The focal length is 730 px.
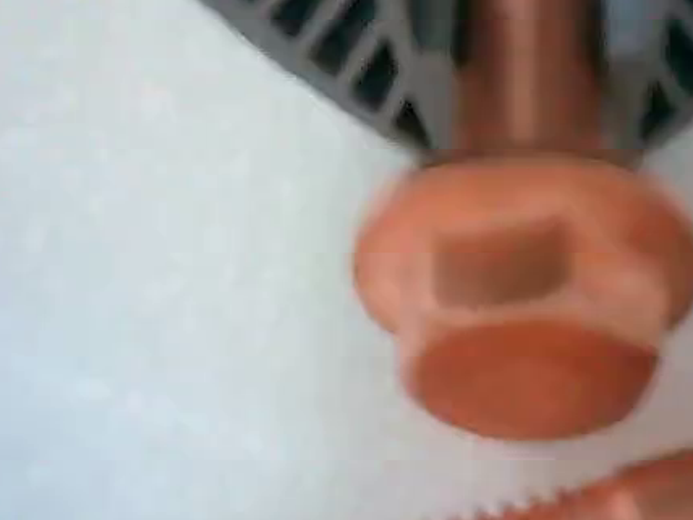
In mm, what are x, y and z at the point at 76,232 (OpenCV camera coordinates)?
(-39, -4, 107)

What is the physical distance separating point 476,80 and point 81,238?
0.061 meters

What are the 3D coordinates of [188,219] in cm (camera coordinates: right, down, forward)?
(-2.2, -0.6, 10.5)

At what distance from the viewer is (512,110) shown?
3.10 inches

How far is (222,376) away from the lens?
117 mm

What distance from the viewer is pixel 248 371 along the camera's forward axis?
0.116 metres

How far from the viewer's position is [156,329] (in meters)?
0.114

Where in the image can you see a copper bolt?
[525, 295]

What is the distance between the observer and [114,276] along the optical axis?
0.362 feet

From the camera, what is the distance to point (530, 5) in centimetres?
8.1

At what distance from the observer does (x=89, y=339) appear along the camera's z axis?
116mm

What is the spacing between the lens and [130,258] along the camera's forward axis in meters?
0.108
